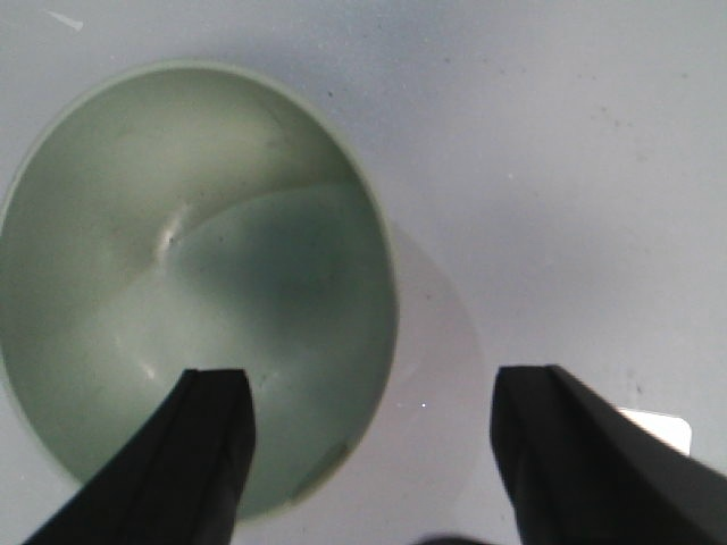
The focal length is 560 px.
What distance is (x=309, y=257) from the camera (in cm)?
21.9

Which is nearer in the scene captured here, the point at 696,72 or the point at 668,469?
the point at 668,469

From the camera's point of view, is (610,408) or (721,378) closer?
(610,408)

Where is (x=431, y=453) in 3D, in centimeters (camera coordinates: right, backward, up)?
(2.6, -20.9, -7.2)

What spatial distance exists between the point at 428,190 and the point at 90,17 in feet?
0.551

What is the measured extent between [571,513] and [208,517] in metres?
0.050

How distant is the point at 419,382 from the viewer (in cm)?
21.0

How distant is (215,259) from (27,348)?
0.238ft

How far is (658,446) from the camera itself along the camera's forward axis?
0.081m

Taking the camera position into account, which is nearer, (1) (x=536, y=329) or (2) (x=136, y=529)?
(2) (x=136, y=529)

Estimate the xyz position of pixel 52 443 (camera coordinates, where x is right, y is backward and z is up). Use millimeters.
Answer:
(-103, -189, -62)

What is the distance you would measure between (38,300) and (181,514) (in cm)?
16.0

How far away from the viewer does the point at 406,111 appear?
0.213 metres

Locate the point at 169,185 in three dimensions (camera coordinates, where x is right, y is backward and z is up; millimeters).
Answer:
(-75, -221, 29)

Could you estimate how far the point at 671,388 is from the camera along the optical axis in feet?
0.622

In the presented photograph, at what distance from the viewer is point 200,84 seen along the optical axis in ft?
0.601

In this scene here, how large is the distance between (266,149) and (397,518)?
147 millimetres

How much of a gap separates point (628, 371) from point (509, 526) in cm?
6.9

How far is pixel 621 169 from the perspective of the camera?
0.195 m

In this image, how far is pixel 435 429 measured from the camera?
0.683 feet

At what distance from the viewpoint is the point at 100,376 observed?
0.699 feet
